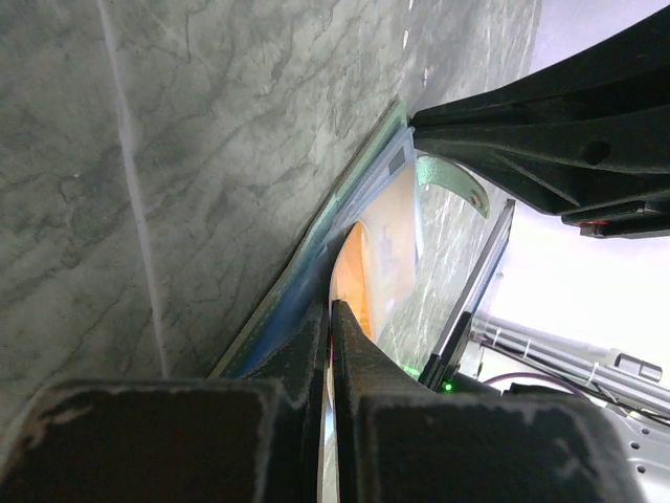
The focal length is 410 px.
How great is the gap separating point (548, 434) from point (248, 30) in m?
0.102

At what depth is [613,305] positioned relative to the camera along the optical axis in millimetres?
616

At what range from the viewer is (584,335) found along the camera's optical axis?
0.697 m

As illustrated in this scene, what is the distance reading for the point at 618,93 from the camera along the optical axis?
13.7 cm

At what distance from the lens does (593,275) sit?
0.598m

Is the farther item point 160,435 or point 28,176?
point 28,176

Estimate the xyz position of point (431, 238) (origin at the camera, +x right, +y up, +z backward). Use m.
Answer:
(0.068, 0.011, -0.284)

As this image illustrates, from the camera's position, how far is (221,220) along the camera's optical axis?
0.359 feet

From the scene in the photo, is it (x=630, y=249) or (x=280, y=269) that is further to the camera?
(x=630, y=249)

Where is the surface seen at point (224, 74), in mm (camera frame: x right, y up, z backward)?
(-26, 42, -96)

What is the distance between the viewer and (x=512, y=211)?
58.2 cm

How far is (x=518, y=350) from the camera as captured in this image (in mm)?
734

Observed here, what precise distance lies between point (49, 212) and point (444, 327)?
15.38 inches

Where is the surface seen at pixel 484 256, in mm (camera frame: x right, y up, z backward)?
(186, -3, -508)

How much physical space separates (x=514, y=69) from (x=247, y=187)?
1.080ft

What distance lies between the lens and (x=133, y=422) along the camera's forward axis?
0.104 feet

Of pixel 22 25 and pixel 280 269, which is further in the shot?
pixel 280 269

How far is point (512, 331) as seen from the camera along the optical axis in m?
0.745

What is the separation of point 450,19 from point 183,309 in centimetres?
18.6

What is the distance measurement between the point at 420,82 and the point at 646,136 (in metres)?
0.098

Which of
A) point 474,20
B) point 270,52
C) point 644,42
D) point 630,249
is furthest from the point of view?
point 630,249

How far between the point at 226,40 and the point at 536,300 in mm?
724

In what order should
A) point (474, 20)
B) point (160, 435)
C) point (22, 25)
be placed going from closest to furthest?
1. point (160, 435)
2. point (22, 25)
3. point (474, 20)
